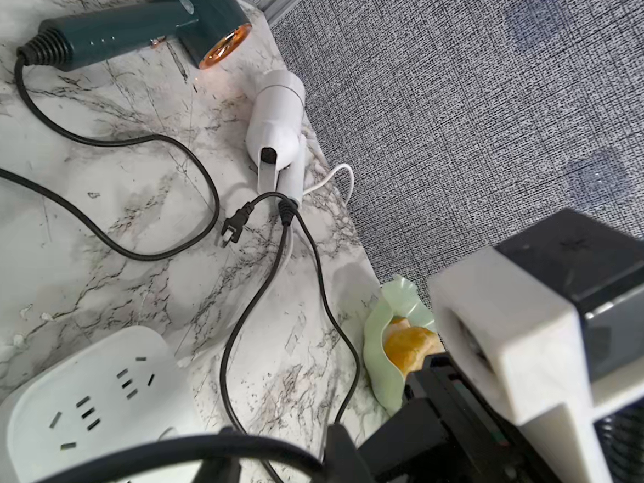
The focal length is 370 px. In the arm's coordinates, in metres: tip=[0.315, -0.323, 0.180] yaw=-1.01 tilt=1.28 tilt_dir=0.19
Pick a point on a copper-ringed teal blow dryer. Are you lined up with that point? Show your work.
Copper-ringed teal blow dryer: at (193, 10)
Where the gripper would land if lowered straight down: (41, 477)
Error right in the picture ≈ 0.000 m
Error up in the picture ≈ 0.373 m
Picture right, in the arm's axes = (cos(yaw), sin(yaw)) = (cos(-1.01), sin(-1.01)) = (0.532, -0.847)
Picture up, in the arm's axes = (-sin(yaw), cos(yaw)) = (0.847, 0.532)
Move = error right × picture right + error up × picture up = 0.000 × (0.532, -0.847) + 0.373 × (0.847, 0.532) = (0.316, 0.198) m
Target = tip + move = (0.315, -0.323) + (0.316, 0.198) = (0.631, -0.125) m
Length of the move = √(0.316² + 0.198²) = 0.373 m
Lined up (within 0.02 m)? 0.373 ≥ 0.02, so no
